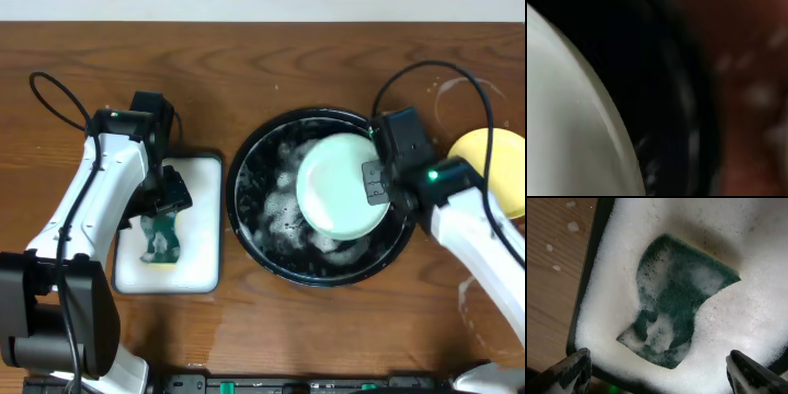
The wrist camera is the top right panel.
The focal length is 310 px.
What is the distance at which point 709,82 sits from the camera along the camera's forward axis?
25.3cm

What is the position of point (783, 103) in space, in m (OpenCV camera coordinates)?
(0.109, 0.005, 0.273)

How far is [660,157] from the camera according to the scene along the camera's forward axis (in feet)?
0.78

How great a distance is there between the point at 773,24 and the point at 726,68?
6.2 cm

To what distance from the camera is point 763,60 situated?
10.80 inches

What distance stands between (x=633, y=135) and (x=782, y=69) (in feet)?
0.48

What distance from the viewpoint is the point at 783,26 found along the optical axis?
284mm

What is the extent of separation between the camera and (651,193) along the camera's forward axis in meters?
0.23

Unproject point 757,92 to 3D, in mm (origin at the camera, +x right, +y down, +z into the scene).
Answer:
(85, -4, 269)

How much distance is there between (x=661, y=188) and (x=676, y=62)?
0.328 feet

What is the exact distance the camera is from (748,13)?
27.7cm

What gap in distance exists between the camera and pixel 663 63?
0.24 meters

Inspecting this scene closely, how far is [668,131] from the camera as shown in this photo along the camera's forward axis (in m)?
0.24

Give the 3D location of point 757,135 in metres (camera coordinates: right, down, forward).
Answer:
(0.084, 0.032, 0.264)

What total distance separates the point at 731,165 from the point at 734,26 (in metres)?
0.12

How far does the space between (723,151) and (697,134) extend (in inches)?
1.16

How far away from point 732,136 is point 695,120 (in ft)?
0.13

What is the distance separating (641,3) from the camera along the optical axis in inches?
9.64
